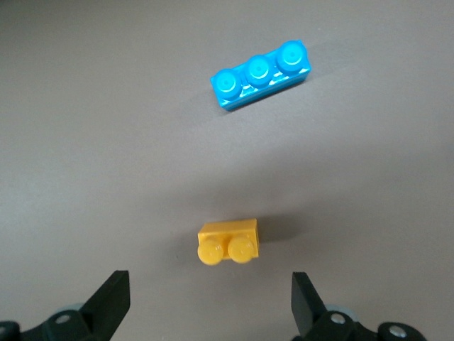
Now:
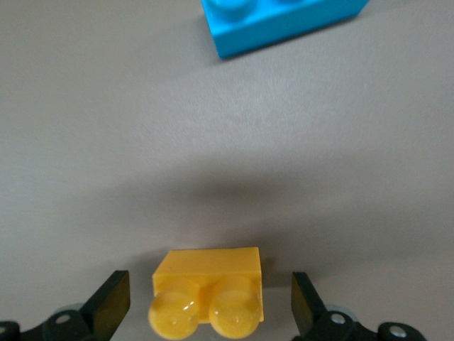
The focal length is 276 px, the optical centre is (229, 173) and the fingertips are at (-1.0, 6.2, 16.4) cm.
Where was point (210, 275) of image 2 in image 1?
[228, 232]
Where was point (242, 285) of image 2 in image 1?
[244, 236]
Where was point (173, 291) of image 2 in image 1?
[209, 241]
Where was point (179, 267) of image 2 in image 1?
[211, 229]
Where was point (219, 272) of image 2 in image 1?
[232, 231]
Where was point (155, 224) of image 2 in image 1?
[196, 208]
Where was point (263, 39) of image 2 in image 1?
[250, 100]
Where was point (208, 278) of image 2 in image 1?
[227, 234]
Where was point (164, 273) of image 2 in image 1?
[204, 232]
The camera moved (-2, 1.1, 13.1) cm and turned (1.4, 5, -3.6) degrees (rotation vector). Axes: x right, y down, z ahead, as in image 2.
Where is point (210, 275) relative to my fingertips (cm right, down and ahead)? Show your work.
Match in image 1: (228, 232)
Lens distortion: small
Corrected for the turn = (228, 232) rotated by (-1.4, -5, 3.6) degrees = (200, 238)
Parallax in y = 238 - 275 = -37 px
Pixels from centre = 238 - 173 = 65 px
Depth = (focal length * move down - pixels from centre * move ahead) / parallax = (276 * 1.1 - 65 * 13.1) / (-37) = (303.6 - 851.5) / (-37) = -547.9 / (-37) = 14.8 cm
Right of the camera = (x - centre x) * depth / focal length = (210 - 229) * 14.8 / 276 = -1.0 cm
Down from the camera = (y - centre y) * depth / focal length = (275 - 173) * 14.8 / 276 = 5.5 cm
Offset = (right, down, depth) - fingertips = (-1.0, 5.5, 14.8) - (-1.0, 6.2, 16.4) = (0.0, -0.7, -1.6) cm
Between the fingers? yes
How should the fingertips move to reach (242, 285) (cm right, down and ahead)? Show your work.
Match in image 1: (244, 236)
Lens distortion: small
Corrected for the turn = (244, 236) rotated by (-1.4, -5, 3.6) degrees = (216, 243)
Parallax in y = 243 - 285 = -42 px
Pixels from centre = 243 - 173 = 70 px
Depth = (focal length * move down - pixels from centre * move ahead) / parallax = (276 * 1.1 - 70 * 13.1) / (-42) = (303.6 - 917) / (-42) = -613.4 / (-42) = 14.6 cm
Right of the camera = (x - centre x) * depth / focal length = (242 - 229) * 14.6 / 276 = 0.7 cm
Down from the camera = (y - centre y) * depth / focal length = (285 - 173) * 14.6 / 276 = 5.9 cm
Offset = (right, down, depth) - fingertips = (0.7, 5.9, 14.6) - (-1.0, 6.2, 16.4) = (1.7, -0.3, -1.8) cm
Between the fingers? yes
